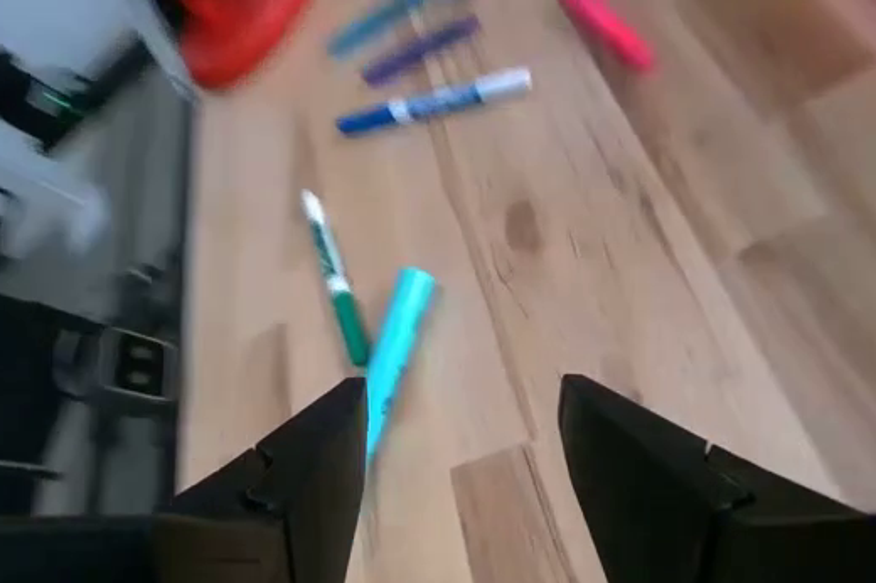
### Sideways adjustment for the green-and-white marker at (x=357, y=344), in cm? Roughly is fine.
left: 4 cm

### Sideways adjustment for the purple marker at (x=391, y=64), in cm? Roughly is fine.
left: 3 cm

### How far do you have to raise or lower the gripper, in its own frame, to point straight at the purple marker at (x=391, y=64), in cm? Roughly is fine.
up: 8 cm

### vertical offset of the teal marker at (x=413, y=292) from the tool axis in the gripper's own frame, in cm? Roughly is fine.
down: 4 cm

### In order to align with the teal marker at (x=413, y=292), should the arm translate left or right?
left

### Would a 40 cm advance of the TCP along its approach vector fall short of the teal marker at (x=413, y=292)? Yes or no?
no

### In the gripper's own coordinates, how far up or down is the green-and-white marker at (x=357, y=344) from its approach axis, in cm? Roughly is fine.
down: 7 cm

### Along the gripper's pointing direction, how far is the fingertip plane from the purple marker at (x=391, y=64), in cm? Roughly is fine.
31 cm

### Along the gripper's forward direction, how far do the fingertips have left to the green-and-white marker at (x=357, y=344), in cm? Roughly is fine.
17 cm

